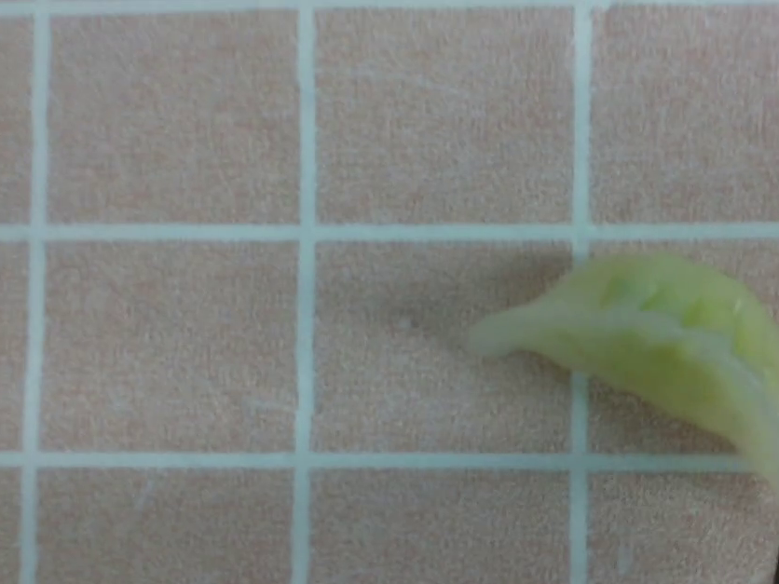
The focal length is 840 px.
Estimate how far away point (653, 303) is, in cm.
12.7
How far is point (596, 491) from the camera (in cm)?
14.7
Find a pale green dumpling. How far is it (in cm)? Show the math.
Pixel: (658, 344)
Edge pixels: (639, 397), (699, 264)
Apparent size = √((699 − 639)² + (397 − 264)²) = 146 px
Physical size ≈ 2.3 cm
Depth = focal length × physical size ÷ apparent size = 840 × 2.3 ÷ 146 = 13.2 cm
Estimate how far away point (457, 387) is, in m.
0.149
